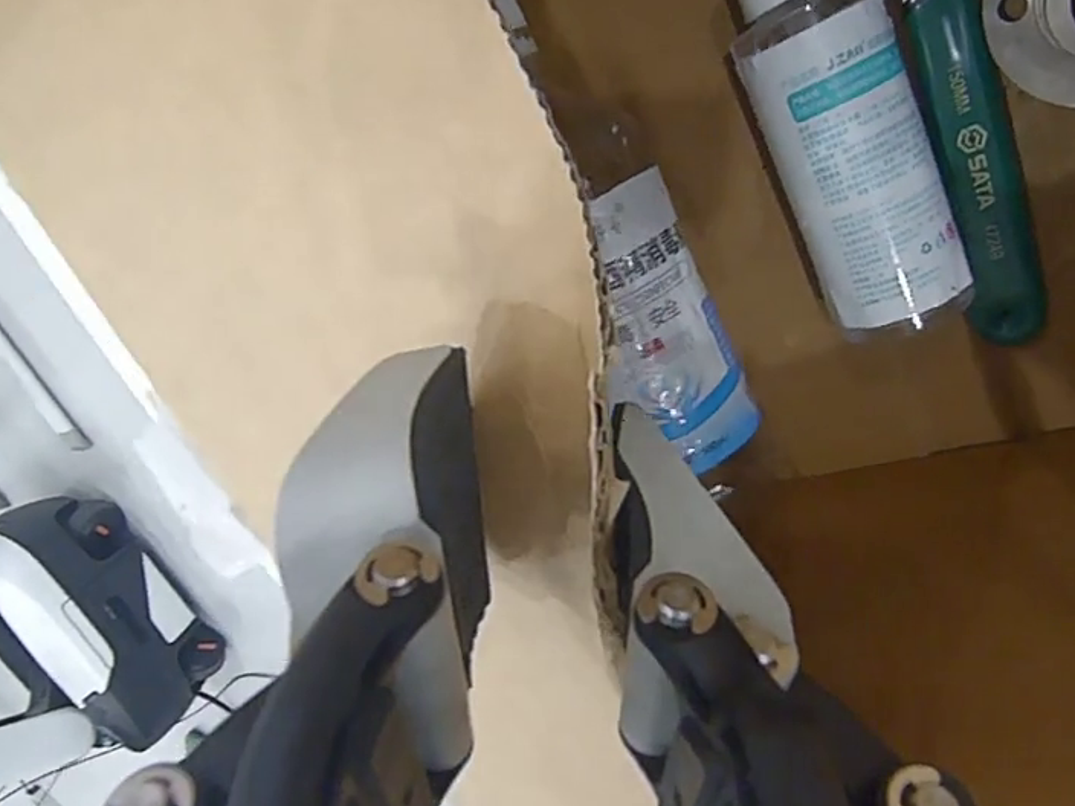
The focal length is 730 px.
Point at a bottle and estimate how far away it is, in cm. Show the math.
Location: (820, 64)
Edges: (750, 101), (900, 51)
Apparent span = sqrt((900 - 750)**2 + (101 - 51)**2) = 158 px
Real span ~ 4.0 cm
Depth = focal length * real span / apparent span = 730 * 4.0 / 158 = 18.5 cm
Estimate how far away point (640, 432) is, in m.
0.122
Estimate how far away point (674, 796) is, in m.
0.086
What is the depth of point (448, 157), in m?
0.109
